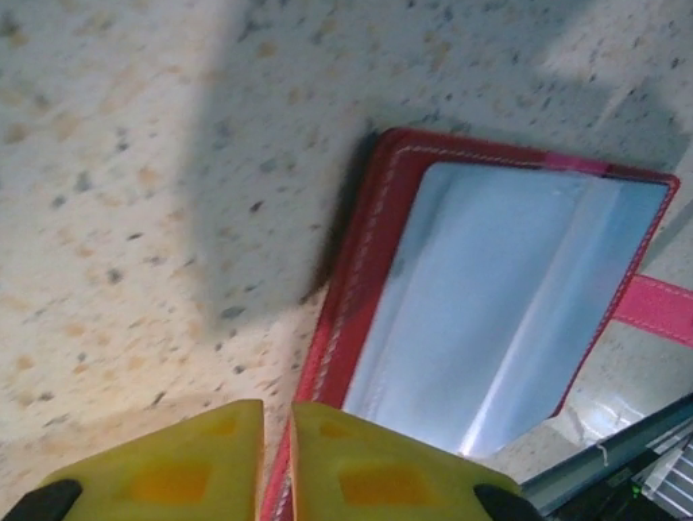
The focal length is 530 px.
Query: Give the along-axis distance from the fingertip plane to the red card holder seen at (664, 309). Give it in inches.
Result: Roughly 4.1 inches.
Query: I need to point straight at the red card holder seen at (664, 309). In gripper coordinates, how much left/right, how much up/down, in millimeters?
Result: 153 millimeters right, 47 millimeters down.
